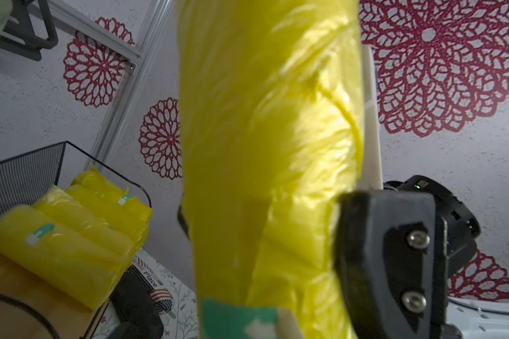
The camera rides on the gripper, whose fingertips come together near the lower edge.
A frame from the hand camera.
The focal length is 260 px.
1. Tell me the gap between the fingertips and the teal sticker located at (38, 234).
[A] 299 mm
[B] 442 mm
[A] 299 mm
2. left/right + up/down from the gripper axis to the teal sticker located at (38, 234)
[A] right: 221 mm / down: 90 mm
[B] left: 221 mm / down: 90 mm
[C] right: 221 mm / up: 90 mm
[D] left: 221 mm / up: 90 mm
[B] left: 221 mm / down: 90 mm
